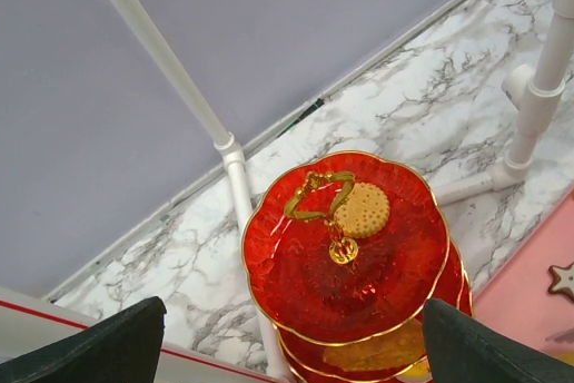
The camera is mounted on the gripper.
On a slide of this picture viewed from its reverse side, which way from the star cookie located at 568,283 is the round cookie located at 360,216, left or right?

right

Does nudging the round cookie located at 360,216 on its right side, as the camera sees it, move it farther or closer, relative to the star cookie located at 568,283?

farther

